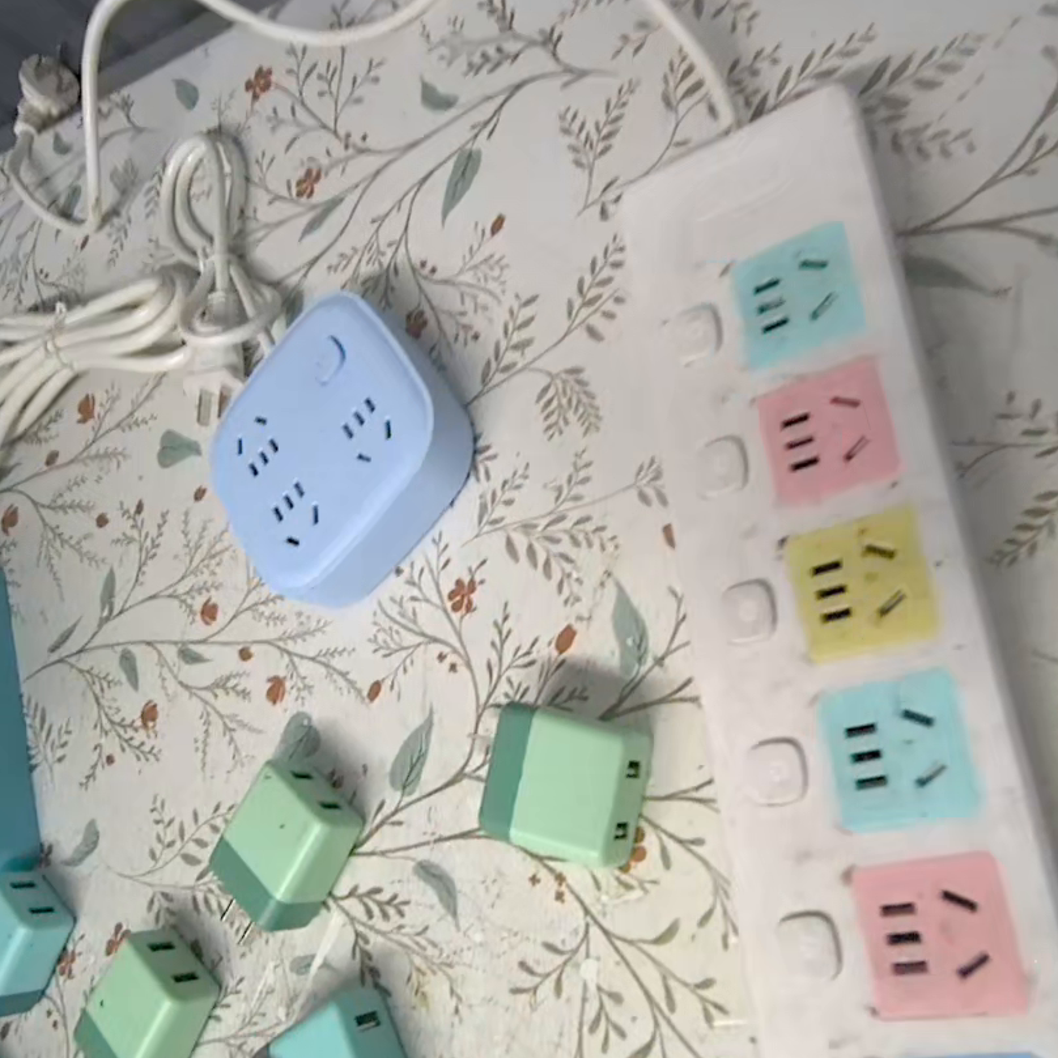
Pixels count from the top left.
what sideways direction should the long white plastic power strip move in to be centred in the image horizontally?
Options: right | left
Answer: left
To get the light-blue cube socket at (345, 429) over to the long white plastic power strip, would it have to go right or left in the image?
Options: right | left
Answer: right
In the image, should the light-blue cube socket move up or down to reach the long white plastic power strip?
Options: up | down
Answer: down
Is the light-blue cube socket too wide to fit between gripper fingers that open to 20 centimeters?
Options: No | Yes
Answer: No
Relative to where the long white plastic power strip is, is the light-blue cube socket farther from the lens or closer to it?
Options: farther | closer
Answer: farther
